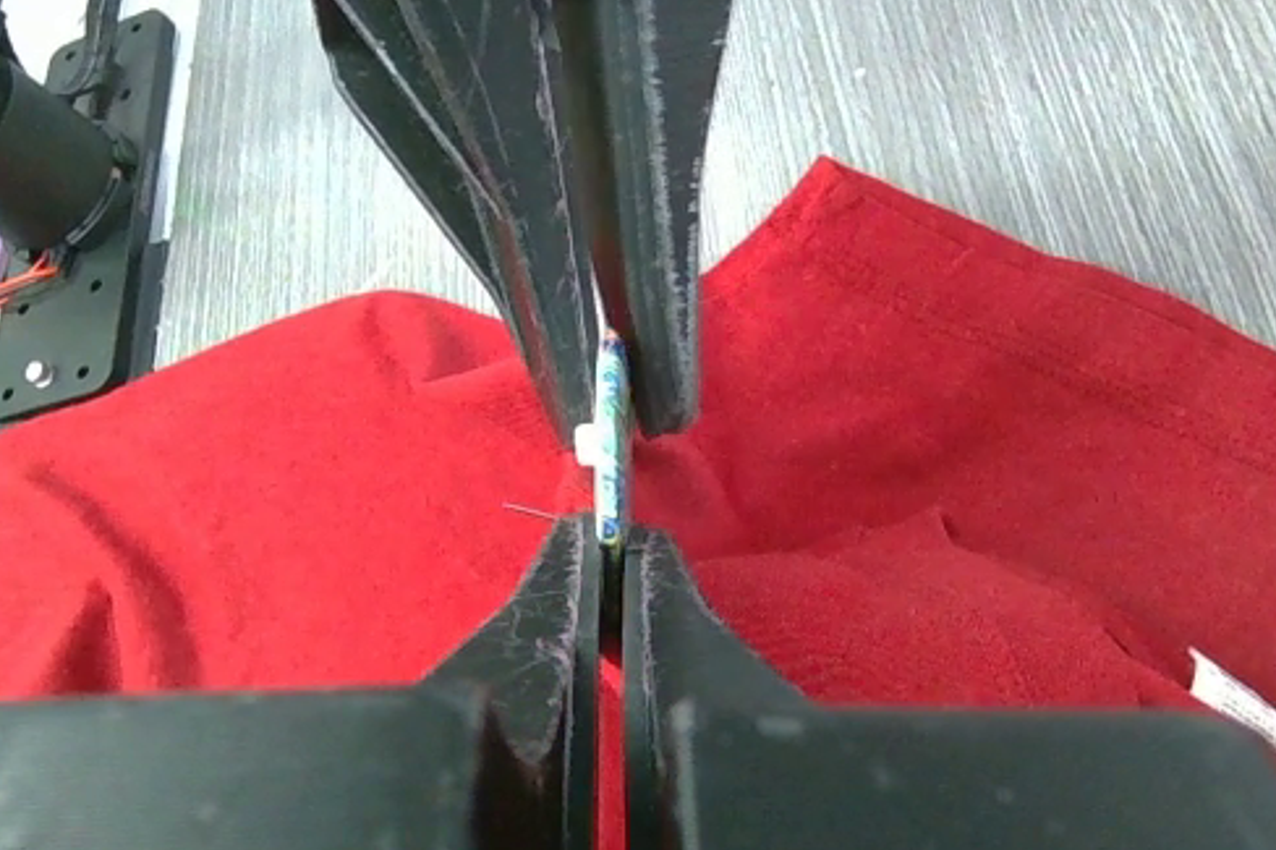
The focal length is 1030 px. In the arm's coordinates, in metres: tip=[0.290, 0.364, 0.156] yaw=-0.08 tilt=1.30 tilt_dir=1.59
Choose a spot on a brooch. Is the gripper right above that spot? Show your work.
Brooch: at (610, 456)
Going straight down, the gripper lands at: (620, 551)
Gap right in the image ≈ 0.003 m
Gap up in the image ≈ 0.009 m
Image right, in the arm's axes = (cos(yaw), sin(yaw)) = (cos(-0.08), sin(-0.08)) = (0.997, -0.080)
Image up, in the arm's axes = (-sin(yaw), cos(yaw)) = (0.080, 0.997)
Move = gap right × image right + gap up × image up = 0.003 × (0.997, -0.080) + 0.009 × (0.080, 0.997) = (0.004, 0.009) m
Goal = tip + move = (0.290, 0.364) + (0.004, 0.009) = (0.294, 0.373) m
Distance to move = √(0.004² + 0.009²) = 0.010 m
Lined up (within 0.02 m)? 0.010 < 0.02, so yes
